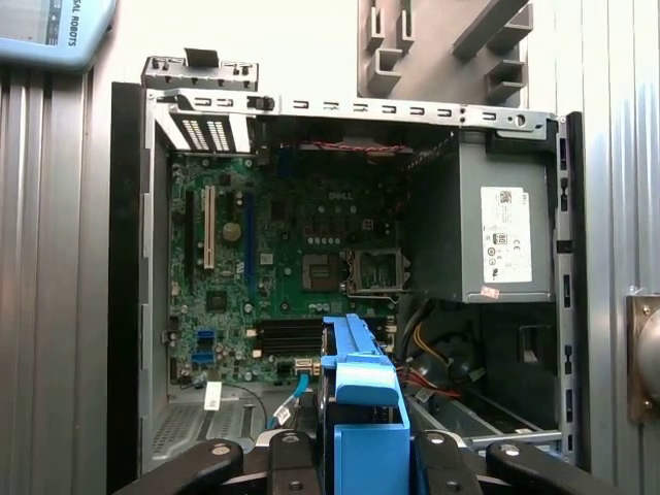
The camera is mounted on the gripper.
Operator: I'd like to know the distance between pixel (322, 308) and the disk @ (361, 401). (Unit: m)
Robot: 0.327 meters
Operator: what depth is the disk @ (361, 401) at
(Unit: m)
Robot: 0.116 meters
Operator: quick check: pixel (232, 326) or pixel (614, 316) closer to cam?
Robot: Pixel (232, 326)
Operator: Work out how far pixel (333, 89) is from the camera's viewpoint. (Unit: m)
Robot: 0.475 meters
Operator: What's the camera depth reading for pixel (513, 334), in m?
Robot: 0.416 meters
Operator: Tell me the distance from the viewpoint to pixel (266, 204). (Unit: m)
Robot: 0.440 meters
